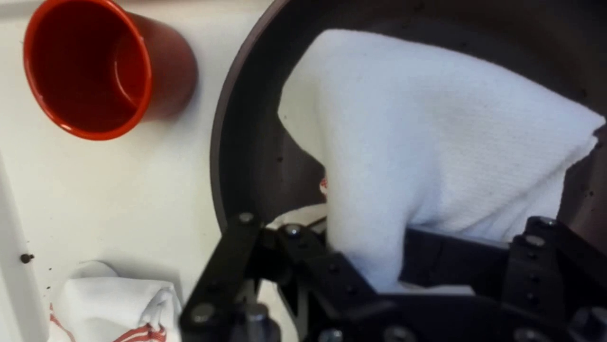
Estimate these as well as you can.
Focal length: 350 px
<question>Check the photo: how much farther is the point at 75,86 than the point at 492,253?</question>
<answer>About 15.1 cm.</answer>
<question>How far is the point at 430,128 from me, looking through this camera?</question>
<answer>It's about 13.0 cm away.</answer>
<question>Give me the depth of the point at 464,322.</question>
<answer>About 8.4 cm from the camera.</answer>
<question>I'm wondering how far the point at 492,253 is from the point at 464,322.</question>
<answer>That's roughly 3.8 cm.</answer>
